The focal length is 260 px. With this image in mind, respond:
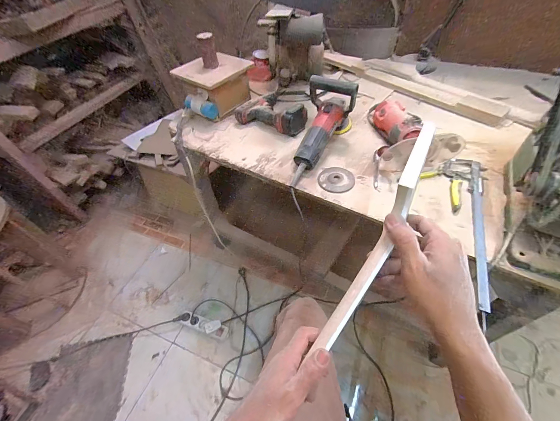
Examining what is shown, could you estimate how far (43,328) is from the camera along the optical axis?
1138 millimetres

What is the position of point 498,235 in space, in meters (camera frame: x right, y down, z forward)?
(0.423, 0.049, 0.509)

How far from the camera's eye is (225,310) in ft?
3.71

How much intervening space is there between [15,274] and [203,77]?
4.214 ft

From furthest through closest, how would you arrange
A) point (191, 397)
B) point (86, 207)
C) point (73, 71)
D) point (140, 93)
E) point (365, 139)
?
point (140, 93) > point (86, 207) > point (73, 71) > point (191, 397) > point (365, 139)

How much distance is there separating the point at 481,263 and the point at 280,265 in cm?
87.7

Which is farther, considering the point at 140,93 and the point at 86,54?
the point at 140,93

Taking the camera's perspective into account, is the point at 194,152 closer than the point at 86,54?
Yes

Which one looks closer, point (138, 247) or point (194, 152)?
point (194, 152)

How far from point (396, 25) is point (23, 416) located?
79.17 inches

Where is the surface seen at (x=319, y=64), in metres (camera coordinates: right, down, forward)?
(0.135, -0.500, 0.897)

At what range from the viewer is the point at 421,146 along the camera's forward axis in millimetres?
327

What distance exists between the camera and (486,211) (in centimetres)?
55.7

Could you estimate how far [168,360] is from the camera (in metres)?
1.06

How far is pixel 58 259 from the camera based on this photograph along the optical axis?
1386mm

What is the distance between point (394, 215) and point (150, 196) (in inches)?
62.28

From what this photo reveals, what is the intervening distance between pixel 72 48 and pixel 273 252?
1.44 m

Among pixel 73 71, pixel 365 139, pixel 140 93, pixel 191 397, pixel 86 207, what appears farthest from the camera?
pixel 140 93

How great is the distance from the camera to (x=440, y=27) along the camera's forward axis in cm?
92.3

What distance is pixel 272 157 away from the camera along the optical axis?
0.73 meters

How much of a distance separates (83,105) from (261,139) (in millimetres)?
1290

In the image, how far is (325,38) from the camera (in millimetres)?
1014

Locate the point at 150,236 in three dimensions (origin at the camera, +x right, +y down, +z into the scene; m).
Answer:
(-0.734, 0.146, 1.492)
